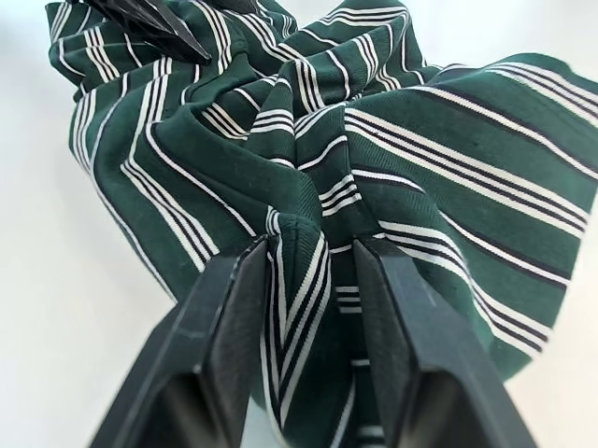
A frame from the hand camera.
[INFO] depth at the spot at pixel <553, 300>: 9.7 cm
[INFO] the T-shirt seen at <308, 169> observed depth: 11.5 cm
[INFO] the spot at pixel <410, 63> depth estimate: 16.2 cm
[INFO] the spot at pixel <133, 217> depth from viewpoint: 12.3 cm
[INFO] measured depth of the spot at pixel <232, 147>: 11.7 cm
